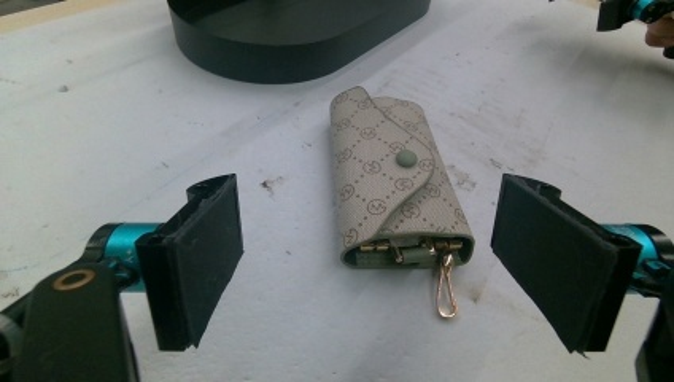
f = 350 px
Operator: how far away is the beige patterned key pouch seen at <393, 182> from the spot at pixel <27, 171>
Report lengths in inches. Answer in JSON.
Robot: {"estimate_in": 7.3}
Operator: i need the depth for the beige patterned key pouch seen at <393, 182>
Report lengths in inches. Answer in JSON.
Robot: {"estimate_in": 6.3}
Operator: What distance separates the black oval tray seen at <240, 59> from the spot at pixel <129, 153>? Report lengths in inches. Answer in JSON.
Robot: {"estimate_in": 3.8}
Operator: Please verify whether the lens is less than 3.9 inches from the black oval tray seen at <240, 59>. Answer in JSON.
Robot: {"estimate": false}
